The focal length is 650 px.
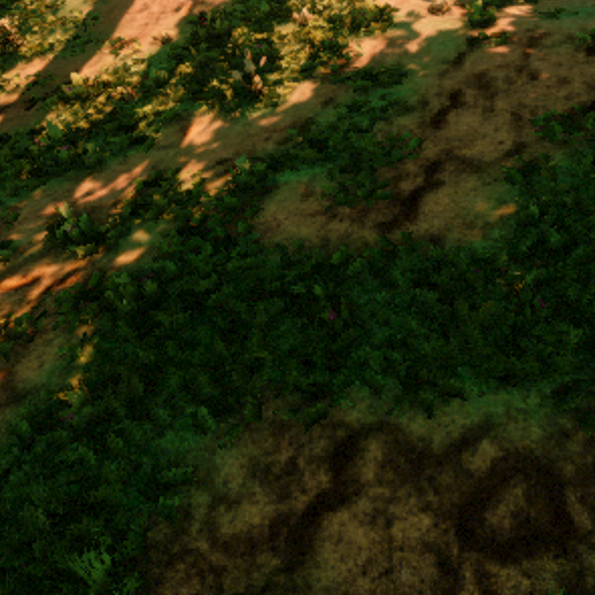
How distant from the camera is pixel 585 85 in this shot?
893 cm

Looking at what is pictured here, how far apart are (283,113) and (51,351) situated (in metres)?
5.44

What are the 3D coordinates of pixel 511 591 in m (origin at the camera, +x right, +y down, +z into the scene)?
(1.44, 1.92, 4.56)

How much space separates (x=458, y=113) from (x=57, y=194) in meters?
6.40

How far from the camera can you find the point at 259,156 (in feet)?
31.6

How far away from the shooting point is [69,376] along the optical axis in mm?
7018

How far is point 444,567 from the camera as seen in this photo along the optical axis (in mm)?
4765

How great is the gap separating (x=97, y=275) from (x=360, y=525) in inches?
181

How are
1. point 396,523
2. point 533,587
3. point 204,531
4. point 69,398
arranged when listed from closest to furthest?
point 533,587, point 396,523, point 204,531, point 69,398

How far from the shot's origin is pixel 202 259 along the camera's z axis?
7737 mm

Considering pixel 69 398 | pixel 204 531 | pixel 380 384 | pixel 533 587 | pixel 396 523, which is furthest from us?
pixel 69 398

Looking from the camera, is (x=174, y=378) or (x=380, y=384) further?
(x=174, y=378)

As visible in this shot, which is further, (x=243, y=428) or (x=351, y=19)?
(x=351, y=19)

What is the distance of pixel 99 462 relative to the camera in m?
6.12

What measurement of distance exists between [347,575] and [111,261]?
16.6 ft

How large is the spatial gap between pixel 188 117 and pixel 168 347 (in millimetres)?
5775

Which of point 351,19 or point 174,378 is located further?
point 351,19

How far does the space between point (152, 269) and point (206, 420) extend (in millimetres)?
2550

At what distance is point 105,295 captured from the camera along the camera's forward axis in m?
7.24

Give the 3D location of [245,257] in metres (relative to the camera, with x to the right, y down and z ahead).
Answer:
(-0.61, -0.52, 7.66)

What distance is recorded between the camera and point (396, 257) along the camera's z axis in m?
7.17

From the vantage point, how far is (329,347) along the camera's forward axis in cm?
637

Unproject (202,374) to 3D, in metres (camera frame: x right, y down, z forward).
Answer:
(-0.92, 0.70, 6.51)
